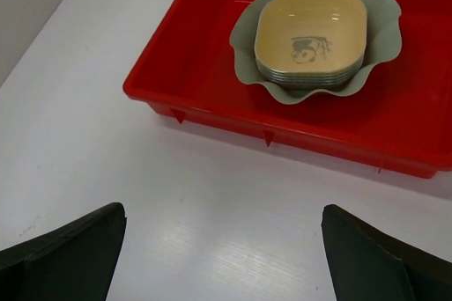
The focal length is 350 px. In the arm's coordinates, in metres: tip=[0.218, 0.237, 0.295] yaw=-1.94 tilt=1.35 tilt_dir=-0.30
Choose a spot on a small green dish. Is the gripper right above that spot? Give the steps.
Small green dish: at (384, 11)
Spot straight below the gripper: (302, 292)
Error right in the image ≈ 0.143 m
Error up in the image ≈ 0.337 m
Image right, in the arm's axes = (cos(yaw), sin(yaw)) = (cos(-1.94), sin(-1.94)) = (-0.361, -0.933)
Image up, in the arm's axes = (-sin(yaw), cos(yaw)) = (0.933, -0.361)
Move = error right * image right + error up * image up = 0.143 * (-0.361, -0.933) + 0.337 * (0.933, -0.361) = (0.263, -0.255) m
Goal = tip + move = (0.218, 0.237) + (0.263, -0.255) = (0.481, -0.018) m
Distance to move = sqrt(0.263^2 + (-0.255)^2) = 0.366 m
Lined up (within 0.02 m)? 0.366 >= 0.02, so no
